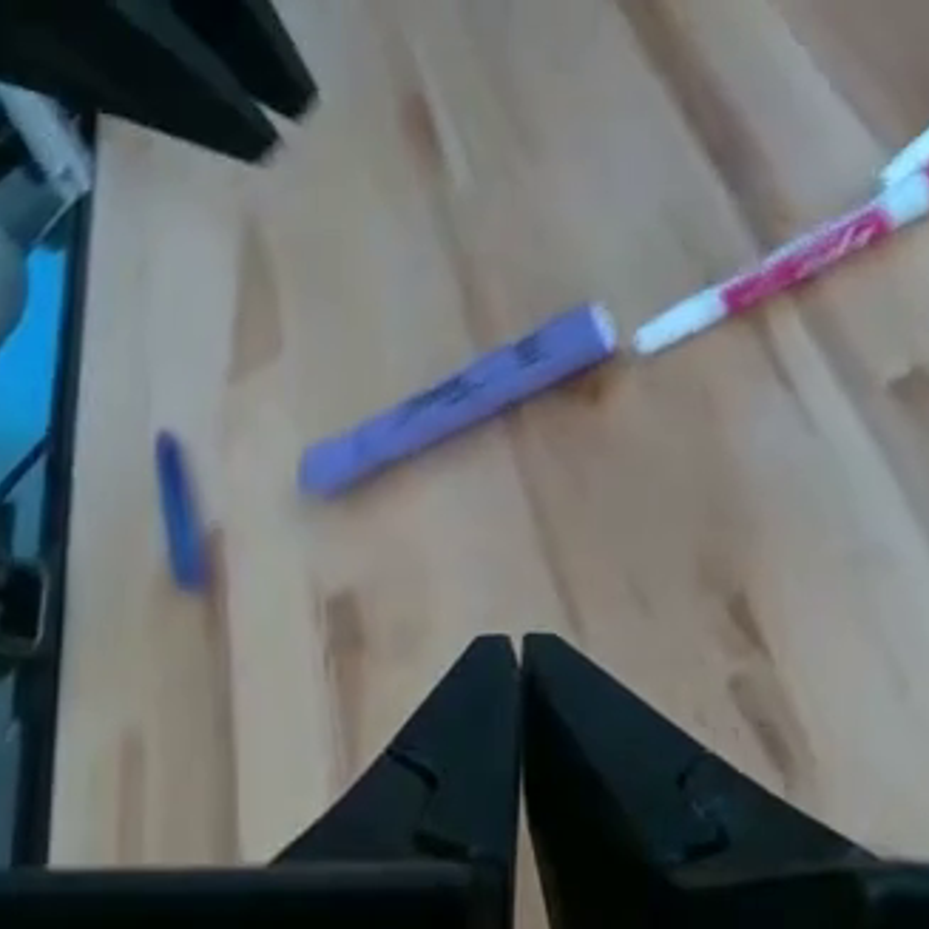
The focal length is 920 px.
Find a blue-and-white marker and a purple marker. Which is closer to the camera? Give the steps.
Blue-and-white marker: pixel (921, 146), depth ≈ 25.8 cm
Purple marker: pixel (569, 345), depth ≈ 29.0 cm
Depths: 25.8 < 29.0
Closer to the camera: blue-and-white marker
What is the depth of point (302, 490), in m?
0.35
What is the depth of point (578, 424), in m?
0.29
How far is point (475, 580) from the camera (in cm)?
28.9
